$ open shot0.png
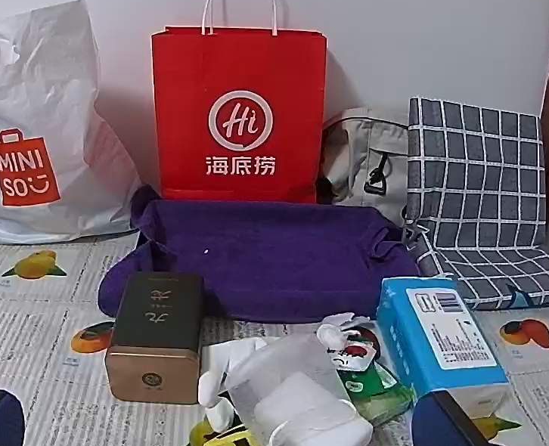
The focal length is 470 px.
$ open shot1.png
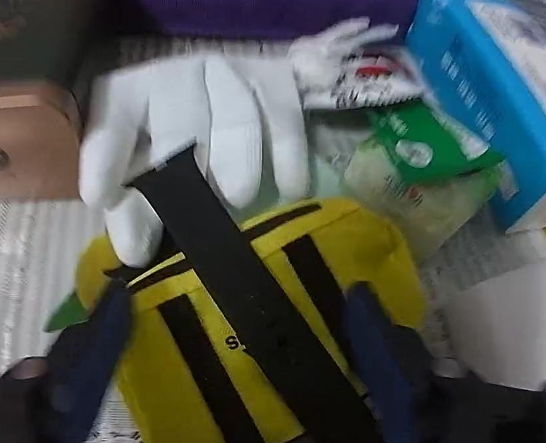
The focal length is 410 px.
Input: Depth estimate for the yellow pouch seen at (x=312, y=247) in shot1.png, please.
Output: 13.9 centimetres
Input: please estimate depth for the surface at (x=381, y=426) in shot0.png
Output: 39.0 centimetres
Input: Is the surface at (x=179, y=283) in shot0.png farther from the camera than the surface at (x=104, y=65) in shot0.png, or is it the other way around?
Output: The surface at (x=104, y=65) in shot0.png
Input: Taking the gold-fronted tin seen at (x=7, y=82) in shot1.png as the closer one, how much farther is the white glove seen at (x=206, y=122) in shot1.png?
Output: 4.3 centimetres
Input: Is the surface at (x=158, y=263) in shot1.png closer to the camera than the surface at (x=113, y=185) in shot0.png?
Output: Yep
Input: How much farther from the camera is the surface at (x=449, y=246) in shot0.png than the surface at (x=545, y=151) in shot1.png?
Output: 49.5 centimetres
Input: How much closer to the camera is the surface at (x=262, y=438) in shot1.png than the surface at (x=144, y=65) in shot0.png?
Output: 55.9 centimetres
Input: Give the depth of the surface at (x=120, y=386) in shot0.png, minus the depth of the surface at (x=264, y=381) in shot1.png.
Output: 25.5 centimetres
